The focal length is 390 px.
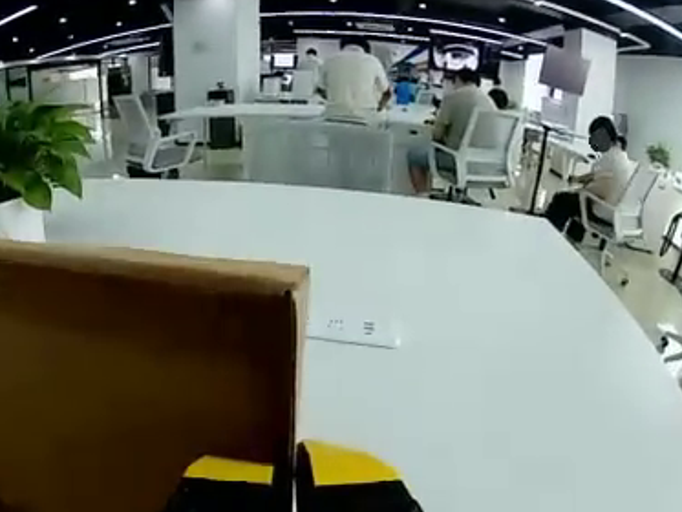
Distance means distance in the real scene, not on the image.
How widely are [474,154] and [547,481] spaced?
2392mm

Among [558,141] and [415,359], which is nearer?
[415,359]

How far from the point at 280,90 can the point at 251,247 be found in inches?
205.22

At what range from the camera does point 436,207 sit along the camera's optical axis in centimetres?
94.1

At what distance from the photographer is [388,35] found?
538.5 cm

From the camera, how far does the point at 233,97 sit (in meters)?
4.759

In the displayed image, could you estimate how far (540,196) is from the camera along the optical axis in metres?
3.494

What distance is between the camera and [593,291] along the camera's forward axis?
61.5 centimetres

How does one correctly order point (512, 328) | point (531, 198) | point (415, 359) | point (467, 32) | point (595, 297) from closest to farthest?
point (415, 359) < point (512, 328) < point (595, 297) < point (531, 198) < point (467, 32)

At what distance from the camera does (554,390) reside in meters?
0.390

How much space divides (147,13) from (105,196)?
5.726m

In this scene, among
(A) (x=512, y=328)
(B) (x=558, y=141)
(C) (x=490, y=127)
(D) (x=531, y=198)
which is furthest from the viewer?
(D) (x=531, y=198)

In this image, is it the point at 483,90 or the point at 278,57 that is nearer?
the point at 483,90

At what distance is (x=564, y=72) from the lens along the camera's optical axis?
2569 mm

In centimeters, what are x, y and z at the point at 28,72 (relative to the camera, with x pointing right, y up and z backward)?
(-505.6, 324.9, -434.7)

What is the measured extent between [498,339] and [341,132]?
2.915ft

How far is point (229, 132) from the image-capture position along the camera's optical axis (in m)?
4.293

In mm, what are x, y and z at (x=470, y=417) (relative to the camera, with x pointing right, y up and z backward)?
(137, -160, -353)

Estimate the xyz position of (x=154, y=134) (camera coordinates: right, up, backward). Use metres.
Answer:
(-1.244, 0.854, -2.331)

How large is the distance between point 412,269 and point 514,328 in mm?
201

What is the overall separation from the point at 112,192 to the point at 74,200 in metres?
0.117

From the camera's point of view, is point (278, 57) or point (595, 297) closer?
point (595, 297)

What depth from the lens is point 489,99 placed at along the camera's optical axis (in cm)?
230.6
